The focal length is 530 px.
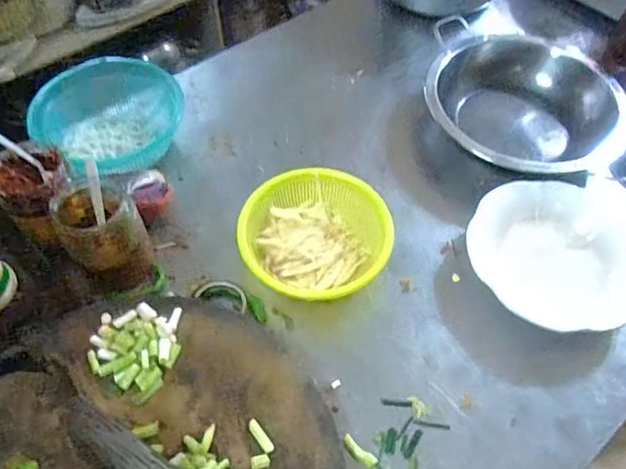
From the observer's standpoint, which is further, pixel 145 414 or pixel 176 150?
pixel 176 150

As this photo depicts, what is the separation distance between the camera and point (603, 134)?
743 millimetres

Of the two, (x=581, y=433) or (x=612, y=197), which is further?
(x=612, y=197)

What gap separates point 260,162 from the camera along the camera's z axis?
76.4 centimetres

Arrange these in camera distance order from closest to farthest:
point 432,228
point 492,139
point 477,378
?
point 477,378
point 432,228
point 492,139

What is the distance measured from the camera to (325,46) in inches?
36.15

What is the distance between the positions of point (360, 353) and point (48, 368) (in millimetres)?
336

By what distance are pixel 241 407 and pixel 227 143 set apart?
40.6 centimetres

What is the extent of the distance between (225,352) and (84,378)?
146mm

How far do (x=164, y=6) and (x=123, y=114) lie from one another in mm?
1060

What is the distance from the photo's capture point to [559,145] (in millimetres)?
781

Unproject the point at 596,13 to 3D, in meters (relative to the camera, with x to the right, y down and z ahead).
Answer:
(0.459, -0.359, 0.854)

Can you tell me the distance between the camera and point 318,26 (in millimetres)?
945

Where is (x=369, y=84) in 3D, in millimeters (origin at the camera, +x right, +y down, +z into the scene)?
(91, -241, 848)

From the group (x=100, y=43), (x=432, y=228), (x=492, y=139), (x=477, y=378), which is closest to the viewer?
(x=477, y=378)

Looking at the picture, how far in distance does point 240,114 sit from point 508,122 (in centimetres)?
41.1

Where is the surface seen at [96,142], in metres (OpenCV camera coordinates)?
(-0.307, -0.131, 0.748)

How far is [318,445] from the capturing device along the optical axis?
1.672ft

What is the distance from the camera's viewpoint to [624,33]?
803 millimetres

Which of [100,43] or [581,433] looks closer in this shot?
[581,433]

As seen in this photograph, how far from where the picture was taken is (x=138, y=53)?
1.71m

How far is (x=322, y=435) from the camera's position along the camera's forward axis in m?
0.52

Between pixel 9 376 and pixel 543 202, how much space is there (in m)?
0.65
